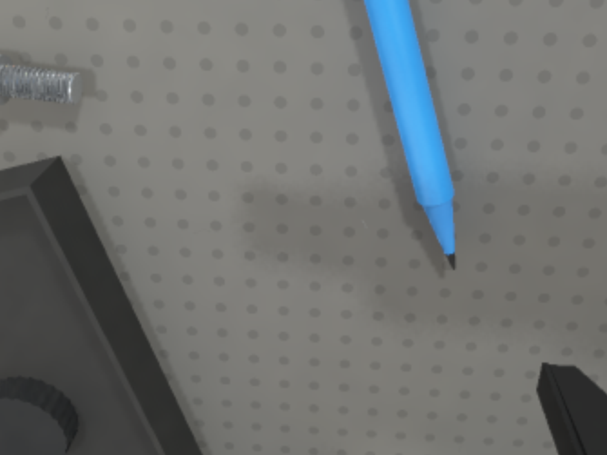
- the cap at pixel 24,425 camera distance: 27.8 centimetres
- dist the marker at pixel 399,53 to the tray at pixel 35,329: 17.1 centimetres
- the bolt at pixel 15,80 distance from the cap at pixel 24,425: 13.8 centimetres
